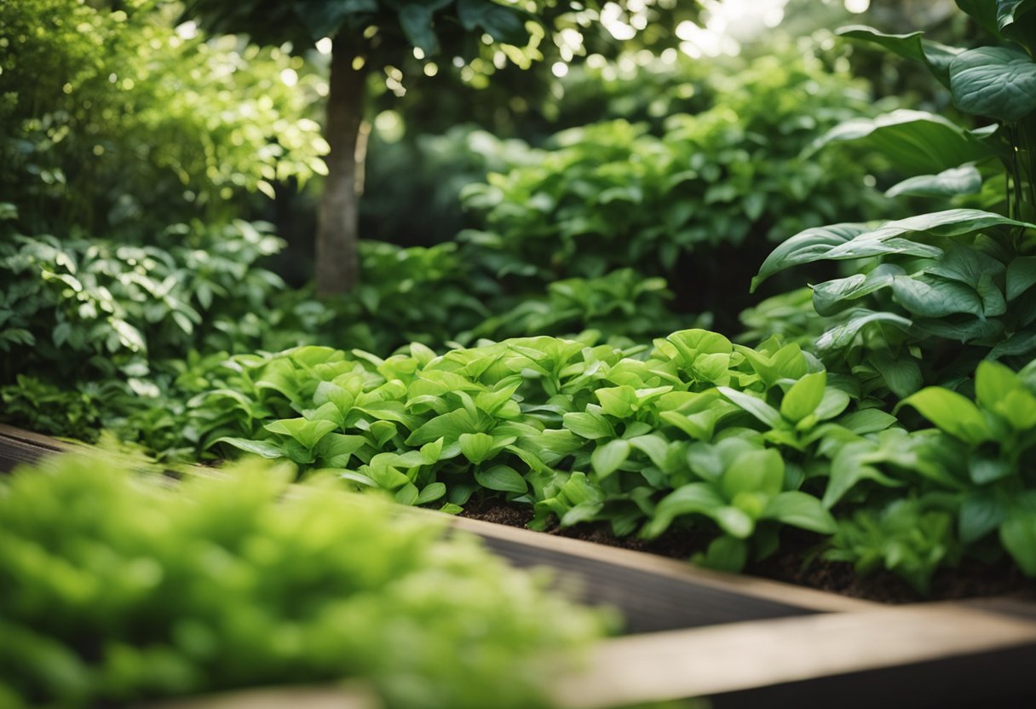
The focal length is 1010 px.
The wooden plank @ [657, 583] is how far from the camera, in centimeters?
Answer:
about 110.0cm
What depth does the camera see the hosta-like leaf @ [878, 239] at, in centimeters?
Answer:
about 137.4cm
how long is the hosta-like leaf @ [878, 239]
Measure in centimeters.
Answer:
about 37.8cm
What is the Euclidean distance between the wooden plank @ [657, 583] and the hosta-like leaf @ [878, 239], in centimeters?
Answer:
about 59.7cm
